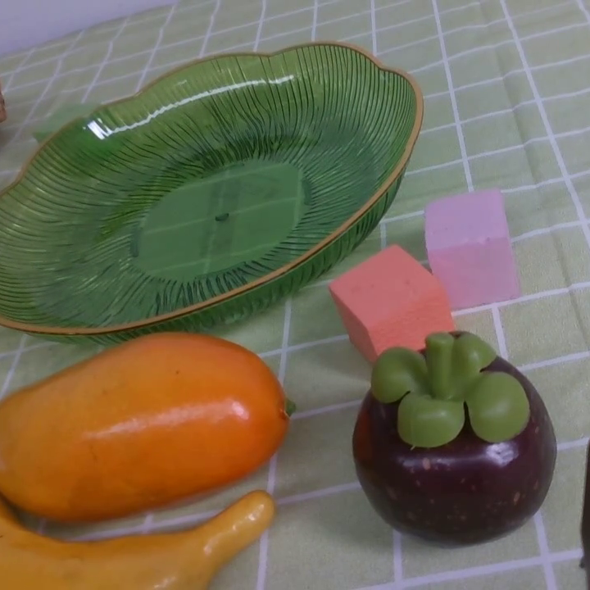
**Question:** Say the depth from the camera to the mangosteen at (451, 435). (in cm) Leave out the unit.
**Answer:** 21.1

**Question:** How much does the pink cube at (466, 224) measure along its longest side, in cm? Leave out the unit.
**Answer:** 4.9

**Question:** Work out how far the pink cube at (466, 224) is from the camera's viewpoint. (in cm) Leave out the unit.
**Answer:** 31.4

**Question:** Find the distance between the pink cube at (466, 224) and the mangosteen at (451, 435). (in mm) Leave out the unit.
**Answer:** 126

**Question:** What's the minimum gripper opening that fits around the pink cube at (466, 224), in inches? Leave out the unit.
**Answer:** 1.3

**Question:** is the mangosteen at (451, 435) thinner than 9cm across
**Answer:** yes

